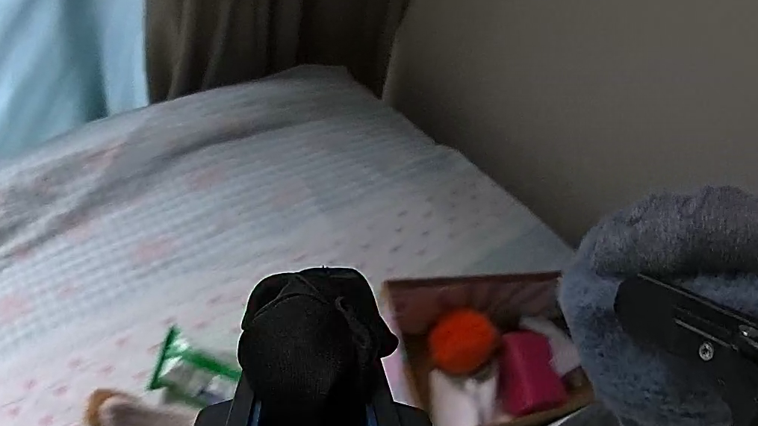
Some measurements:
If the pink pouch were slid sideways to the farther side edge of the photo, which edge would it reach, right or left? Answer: Left.
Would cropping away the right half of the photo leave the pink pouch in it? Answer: No.
